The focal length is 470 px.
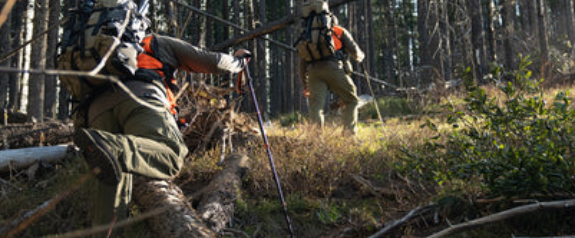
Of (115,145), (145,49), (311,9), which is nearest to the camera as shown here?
(115,145)

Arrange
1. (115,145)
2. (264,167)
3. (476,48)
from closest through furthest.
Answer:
1. (115,145)
2. (264,167)
3. (476,48)

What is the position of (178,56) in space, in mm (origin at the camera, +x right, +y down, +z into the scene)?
(-901, -514, 3856)

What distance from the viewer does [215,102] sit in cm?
646

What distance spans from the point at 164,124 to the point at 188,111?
10.1 feet

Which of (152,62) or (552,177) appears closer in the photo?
(552,177)

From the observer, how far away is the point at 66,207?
4740 millimetres

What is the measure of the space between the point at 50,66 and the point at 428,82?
15580mm

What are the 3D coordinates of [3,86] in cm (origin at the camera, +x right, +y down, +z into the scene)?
(-759, -86, 1239)

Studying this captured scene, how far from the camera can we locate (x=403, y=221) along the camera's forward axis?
3392 mm

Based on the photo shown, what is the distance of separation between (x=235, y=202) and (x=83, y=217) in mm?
1515

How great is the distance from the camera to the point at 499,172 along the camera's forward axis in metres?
3.03

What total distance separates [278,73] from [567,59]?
807 inches

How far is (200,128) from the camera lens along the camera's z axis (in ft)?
20.9

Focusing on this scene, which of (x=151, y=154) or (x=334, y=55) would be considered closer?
(x=151, y=154)

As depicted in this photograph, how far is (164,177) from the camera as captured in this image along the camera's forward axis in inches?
116

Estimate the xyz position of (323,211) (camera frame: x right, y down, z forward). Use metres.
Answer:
(0.35, 0.90, 4.52)

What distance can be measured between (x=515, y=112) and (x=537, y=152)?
1.77ft

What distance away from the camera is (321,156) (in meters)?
5.46

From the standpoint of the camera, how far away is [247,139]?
6.56m

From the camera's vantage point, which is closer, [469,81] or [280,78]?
[469,81]

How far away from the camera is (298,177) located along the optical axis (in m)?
5.20

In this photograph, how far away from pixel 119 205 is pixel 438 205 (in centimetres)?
231
